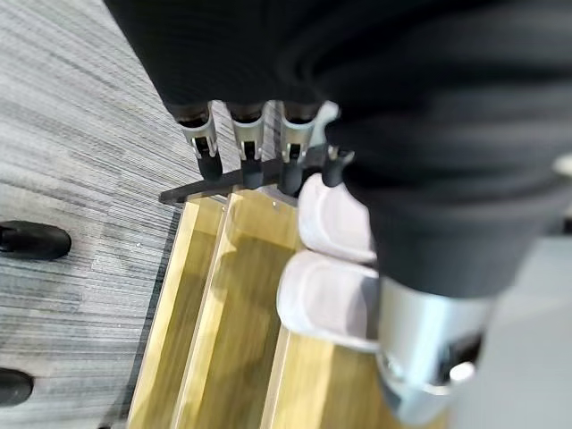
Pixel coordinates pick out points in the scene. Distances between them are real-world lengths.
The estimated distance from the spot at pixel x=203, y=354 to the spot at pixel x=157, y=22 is 16.2 inches.
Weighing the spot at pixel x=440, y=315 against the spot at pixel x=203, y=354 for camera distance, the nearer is the spot at pixel x=440, y=315.
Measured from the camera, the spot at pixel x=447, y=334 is 3.0 inches away.
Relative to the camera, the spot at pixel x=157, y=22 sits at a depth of 2.1 inches.
